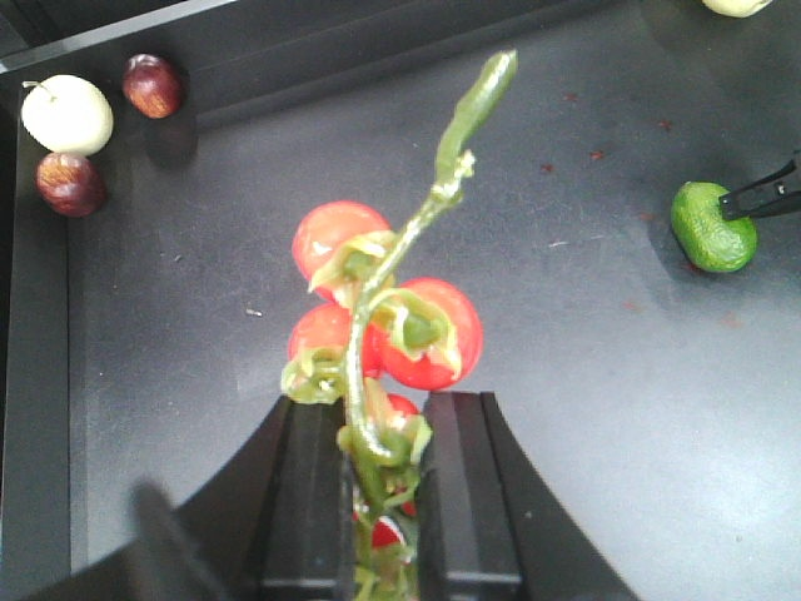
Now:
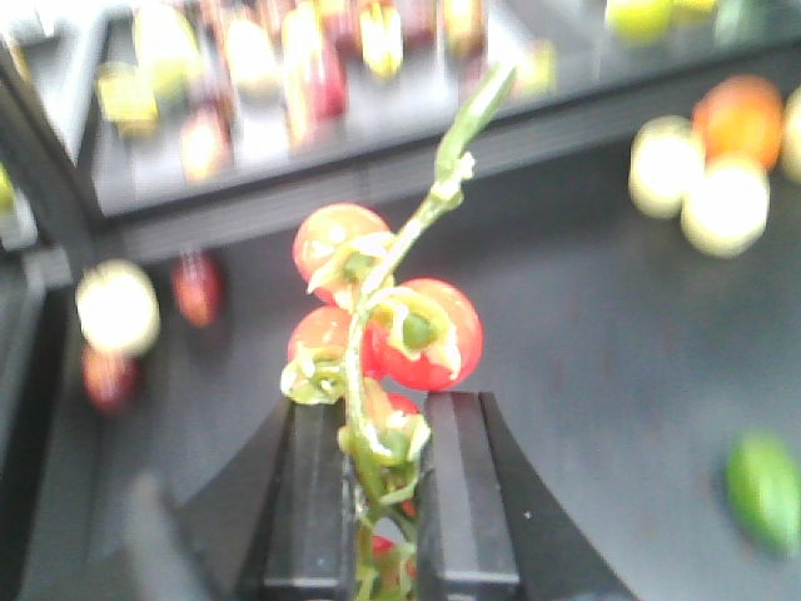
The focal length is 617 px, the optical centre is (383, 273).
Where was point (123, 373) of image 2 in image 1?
[78, 174]
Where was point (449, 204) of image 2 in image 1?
moved
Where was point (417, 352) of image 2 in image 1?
moved
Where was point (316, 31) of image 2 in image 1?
out of view
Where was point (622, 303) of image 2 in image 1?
[621, 80]
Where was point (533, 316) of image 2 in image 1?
[523, 99]
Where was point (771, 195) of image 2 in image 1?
out of view
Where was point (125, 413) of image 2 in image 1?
[90, 217]
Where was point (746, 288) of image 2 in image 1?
[757, 58]
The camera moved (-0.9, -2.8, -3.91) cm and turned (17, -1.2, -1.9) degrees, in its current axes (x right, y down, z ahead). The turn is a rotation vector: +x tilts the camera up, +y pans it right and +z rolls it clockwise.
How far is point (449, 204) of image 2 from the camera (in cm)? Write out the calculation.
Match in image 1: it moved, so can't triangulate
Estimated depth ≈ 11.6 cm
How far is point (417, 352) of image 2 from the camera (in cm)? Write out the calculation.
Match in image 1: it moved, so can't triangulate
Estimated depth ≈ 11.4 cm
